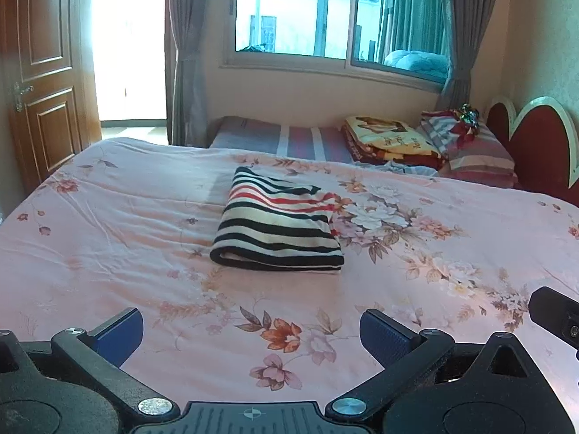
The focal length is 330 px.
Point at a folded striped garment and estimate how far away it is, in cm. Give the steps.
Position in the image: (279, 227)
Endpoints: (222, 212), (340, 246)
Size in pixels = √((340 - 222)² + (246 - 212)²) = 123 px
Real size ≈ 22.2 cm
Depth = focal length × real size / size in pixels = 330 × 22.2 / 123 = 59.6 cm
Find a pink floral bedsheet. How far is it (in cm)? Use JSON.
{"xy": [97, 236], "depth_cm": 58.3}
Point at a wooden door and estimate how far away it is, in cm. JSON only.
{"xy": [40, 67], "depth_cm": 169.4}
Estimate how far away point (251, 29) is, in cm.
206.6
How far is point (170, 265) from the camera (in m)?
0.541
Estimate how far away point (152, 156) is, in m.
0.888
